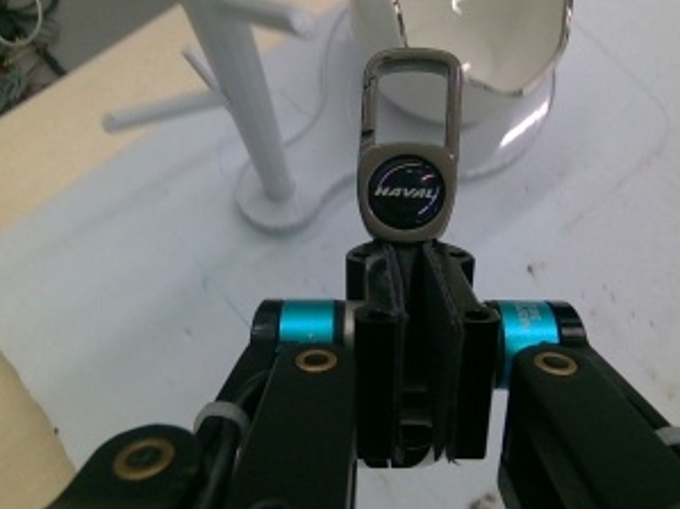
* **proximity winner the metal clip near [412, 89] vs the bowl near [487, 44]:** The metal clip.
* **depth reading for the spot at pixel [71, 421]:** 31 centimetres.
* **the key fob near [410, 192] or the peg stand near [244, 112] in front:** The key fob.
